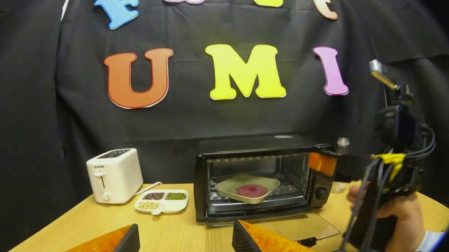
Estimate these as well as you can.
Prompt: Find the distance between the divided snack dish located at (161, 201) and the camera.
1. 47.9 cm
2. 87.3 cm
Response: 1

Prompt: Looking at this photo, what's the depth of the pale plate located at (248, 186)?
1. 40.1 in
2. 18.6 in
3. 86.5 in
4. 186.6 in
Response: 2

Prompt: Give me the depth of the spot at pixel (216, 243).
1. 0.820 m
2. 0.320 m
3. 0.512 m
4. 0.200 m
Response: 2

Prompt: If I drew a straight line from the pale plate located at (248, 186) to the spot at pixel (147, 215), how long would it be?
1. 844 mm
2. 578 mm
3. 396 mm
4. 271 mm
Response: 4

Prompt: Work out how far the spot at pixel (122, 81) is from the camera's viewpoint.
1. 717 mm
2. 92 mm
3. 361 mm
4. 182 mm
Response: 1

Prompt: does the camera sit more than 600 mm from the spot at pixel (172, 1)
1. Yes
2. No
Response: 1

